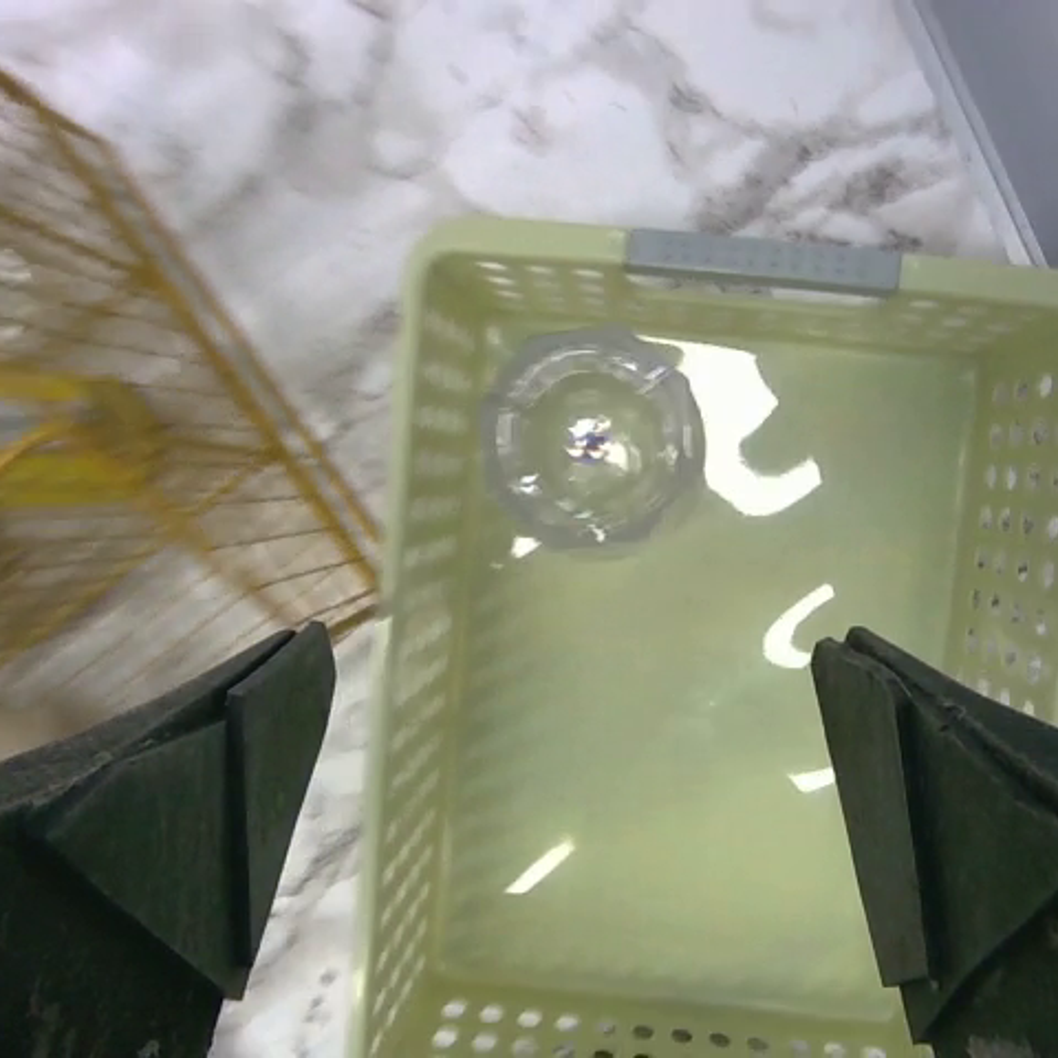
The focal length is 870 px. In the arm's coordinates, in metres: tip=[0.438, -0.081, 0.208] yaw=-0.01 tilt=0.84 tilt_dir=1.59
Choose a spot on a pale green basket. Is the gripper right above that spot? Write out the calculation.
Pale green basket: pixel (600, 876)
Going straight down, the gripper lands at: (615, 569)
Gap right in the picture ≈ -0.008 m
Gap up in the picture ≈ -0.124 m
Picture right, in the arm's axes = (cos(yaw), sin(yaw)) = (cos(-0.01), sin(-0.01)) = (1.000, -0.010)
Picture up, in the arm's axes = (-sin(yaw), cos(yaw)) = (0.010, 1.000)
Move = gap right × picture right + gap up × picture up = -0.008 × (1.000, -0.010) + (-0.124) × (0.010, 1.000) = (-0.009, -0.124) m
Goal = tip + move = (0.438, -0.081) + (-0.009, -0.124) = (0.429, -0.205) m
Distance to move = √((-0.009)² + (-0.124)²) = 0.124 m
Lined up (within 0.02 m)? 0.124 ≥ 0.02, so no
